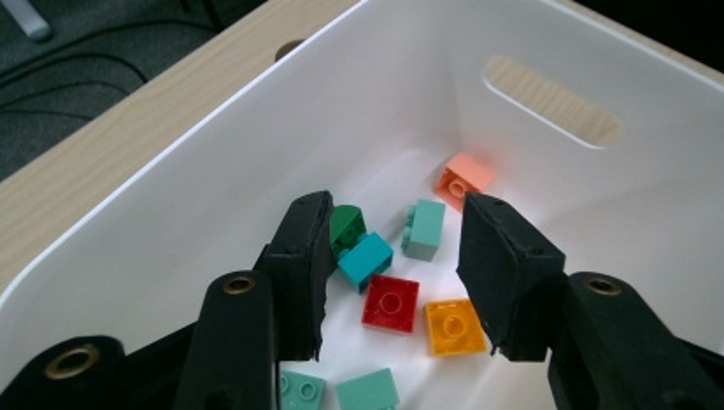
From the lens, the pale mint brick @ (423, 228) is about 25 centimeters away.
Comparing how far the teal-blue brick @ (365, 260) and the surface at (62, 321) are from the camera, the nearer is the surface at (62, 321).
By my estimate, the salmon brick @ (463, 179) is 27 centimeters from the camera.
The dark green brick @ (347, 228) appears at a camera distance of 25 centimeters.
By my estimate, the red brick @ (390, 303) is 24 centimeters from the camera.
The camera is separated from the surface at (174, 18) by 130 centimeters.
The estimated depth of the yellow brick @ (454, 328) from the camera is 23 centimeters.
